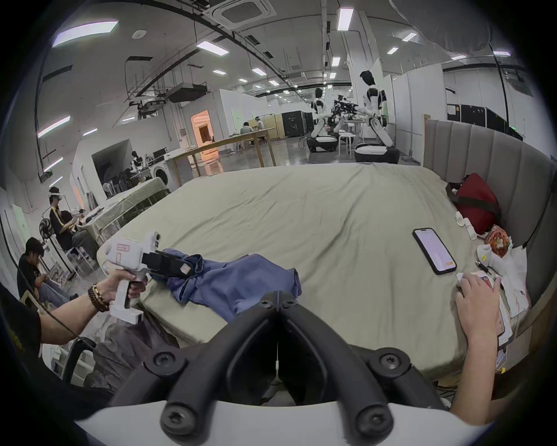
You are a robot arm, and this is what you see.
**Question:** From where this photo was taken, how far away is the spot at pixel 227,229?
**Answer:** ~54.9 cm.

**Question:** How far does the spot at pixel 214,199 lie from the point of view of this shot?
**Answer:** ~82.7 cm.

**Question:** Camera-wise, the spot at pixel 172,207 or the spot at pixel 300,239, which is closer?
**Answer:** The spot at pixel 300,239.

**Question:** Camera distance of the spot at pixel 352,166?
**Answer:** ~94.3 cm.

